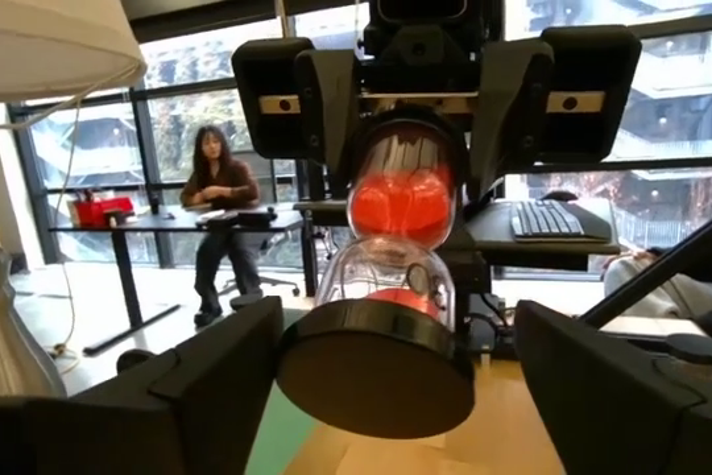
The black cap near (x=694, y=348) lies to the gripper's right.
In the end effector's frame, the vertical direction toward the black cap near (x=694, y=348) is down.
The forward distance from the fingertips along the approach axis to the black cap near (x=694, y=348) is 23.6 centimetres.
